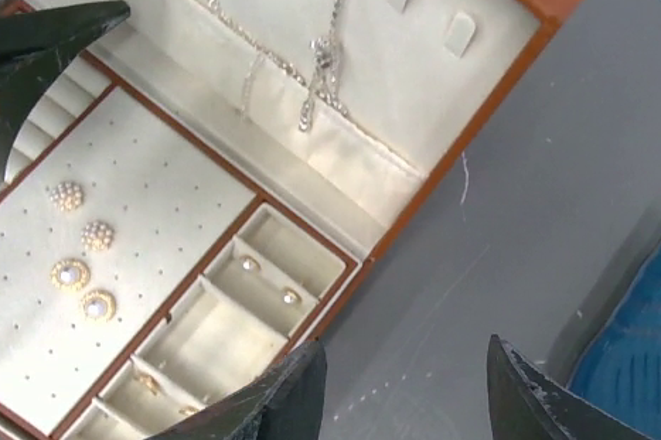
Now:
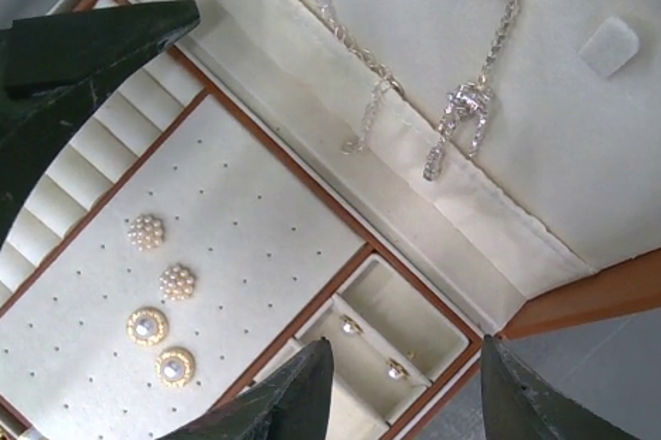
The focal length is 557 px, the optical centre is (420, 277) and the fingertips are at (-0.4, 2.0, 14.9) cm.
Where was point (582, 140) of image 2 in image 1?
[396, 64]
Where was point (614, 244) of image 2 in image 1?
[430, 143]
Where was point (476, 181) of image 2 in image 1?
[336, 123]
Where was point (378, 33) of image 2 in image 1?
[256, 15]
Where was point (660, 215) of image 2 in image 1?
[449, 108]
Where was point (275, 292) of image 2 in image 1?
[184, 238]
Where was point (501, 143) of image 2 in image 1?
[350, 84]
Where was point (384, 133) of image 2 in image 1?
[264, 97]
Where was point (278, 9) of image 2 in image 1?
[178, 11]
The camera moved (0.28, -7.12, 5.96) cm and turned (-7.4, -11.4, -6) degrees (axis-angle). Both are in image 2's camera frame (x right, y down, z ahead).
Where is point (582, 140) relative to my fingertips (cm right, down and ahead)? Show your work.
In image 1: (396, 64)
Lens distortion: small
Corrected for the turn = (396, 64) rotated by (7.4, 11.4, 6) degrees = (538, -23)
Disparity in y = -23 − 140 = -163 px
Pixels from centre = -23 − 277 = -300 px
Depth = (focal length × move down − pixels from centre × move ahead) / disparity = (557 × (-7.12) − (-300) × 5.96) / (-163) = (-3965.84 − (-1788)) / (-163) = -2177.84 / (-163) = 13.4 cm
Right of the camera = (x − centre x) × depth / focal length = (582 − 420) × 13.4 / 557 = 3.9 cm
Down from the camera = (y − centre y) × depth / focal length = (140 − 277) × 13.4 / 557 = -3.3 cm
Offset = (right, down, depth) − fingertips = (3.9, -3.3, 13.4) − (-0.4, 2.0, 14.9) = (4.3, -5.3, -1.5) cm
Between the fingers? no
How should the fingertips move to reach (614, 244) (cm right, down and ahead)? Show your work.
In image 1: (430, 143)
Lens distortion: small
Corrected for the turn = (430, 143) rotated by (7.4, 11.4, 6) degrees = (565, 67)
Disparity in y = 67 − 244 = -177 px
Pixels from centre = 67 − 277 = -210 px
Depth = (focal length × move down − pixels from centre × move ahead) / disparity = (557 × (-7.12) − (-210) × 5.96) / (-177) = (-3965.84 − (-1251.6)) / (-177) = -2714.24 / (-177) = 15.3 cm
Right of the camera = (x − centre x) × depth / focal length = (614 − 420) × 15.3 / 557 = 5.3 cm
Down from the camera = (y − centre y) × depth / focal length = (244 − 277) × 15.3 / 557 = -0.9 cm
Offset = (right, down, depth) − fingertips = (5.3, -0.9, 15.3) − (-0.4, 2.0, 14.9) = (5.7, -2.9, 0.4) cm
Between the fingers? no
